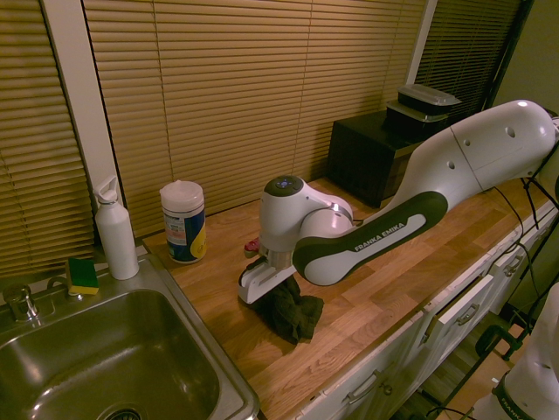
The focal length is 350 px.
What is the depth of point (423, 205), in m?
0.495
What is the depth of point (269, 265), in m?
0.707
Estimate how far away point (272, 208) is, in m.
0.617
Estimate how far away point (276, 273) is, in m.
0.737
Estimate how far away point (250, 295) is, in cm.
70.4
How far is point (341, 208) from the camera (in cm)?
63.1
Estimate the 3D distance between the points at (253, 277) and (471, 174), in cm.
41.7
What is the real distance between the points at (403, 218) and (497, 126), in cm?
17.3
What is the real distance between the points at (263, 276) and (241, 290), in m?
0.058
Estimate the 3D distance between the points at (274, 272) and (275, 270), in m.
0.004
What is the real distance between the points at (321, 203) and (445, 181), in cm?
20.7
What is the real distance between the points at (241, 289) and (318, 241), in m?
0.239
